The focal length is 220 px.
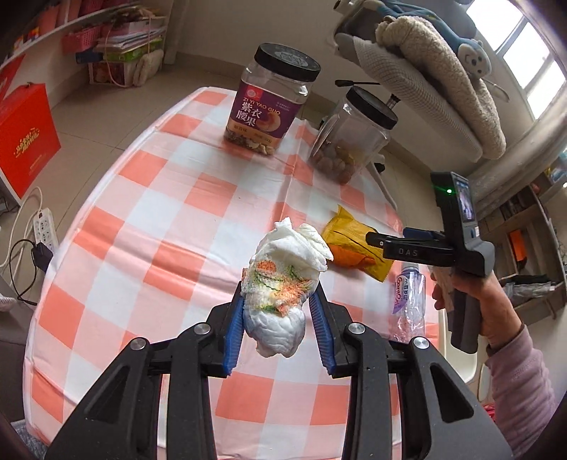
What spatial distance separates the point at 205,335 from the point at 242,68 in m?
1.265

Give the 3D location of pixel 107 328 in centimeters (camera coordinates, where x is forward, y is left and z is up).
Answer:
(15.7, 17.8, -9.7)

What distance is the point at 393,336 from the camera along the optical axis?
0.898 ft

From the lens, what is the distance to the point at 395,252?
0.212 metres

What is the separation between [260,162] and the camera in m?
0.334

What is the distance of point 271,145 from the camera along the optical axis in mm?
329

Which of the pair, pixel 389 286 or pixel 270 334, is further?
pixel 389 286

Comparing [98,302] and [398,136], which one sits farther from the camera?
[398,136]

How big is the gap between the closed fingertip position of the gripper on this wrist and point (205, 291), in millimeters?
121

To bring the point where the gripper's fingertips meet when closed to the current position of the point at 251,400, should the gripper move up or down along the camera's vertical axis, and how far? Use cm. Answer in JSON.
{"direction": "down", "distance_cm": 13.9}

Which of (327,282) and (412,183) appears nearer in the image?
(327,282)

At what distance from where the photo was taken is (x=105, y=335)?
0.502 ft

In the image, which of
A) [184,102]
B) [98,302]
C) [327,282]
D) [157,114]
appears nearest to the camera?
[98,302]

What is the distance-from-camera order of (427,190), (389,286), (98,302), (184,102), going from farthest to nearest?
1. (427,190)
2. (184,102)
3. (389,286)
4. (98,302)

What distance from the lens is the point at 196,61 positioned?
2.797 ft

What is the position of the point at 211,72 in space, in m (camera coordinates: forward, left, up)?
(0.930, 0.377, 0.903)

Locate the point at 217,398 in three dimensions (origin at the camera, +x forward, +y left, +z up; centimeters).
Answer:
(16.9, 6.3, -16.6)

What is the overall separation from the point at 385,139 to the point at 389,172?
0.888m

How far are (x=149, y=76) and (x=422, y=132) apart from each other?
5.105 feet

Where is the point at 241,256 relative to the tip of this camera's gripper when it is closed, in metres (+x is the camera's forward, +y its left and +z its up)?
(0.122, 0.044, 0.009)

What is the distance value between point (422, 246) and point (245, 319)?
19.0 cm

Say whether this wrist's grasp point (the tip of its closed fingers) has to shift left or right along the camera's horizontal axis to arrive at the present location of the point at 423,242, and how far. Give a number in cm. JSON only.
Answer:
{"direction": "right", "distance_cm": 15.3}

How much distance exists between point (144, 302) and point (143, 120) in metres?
0.764

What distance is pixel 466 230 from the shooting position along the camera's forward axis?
0.509ft

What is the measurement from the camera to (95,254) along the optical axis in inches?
7.18

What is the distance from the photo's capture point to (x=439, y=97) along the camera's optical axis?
293mm

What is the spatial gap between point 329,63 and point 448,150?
0.935 metres
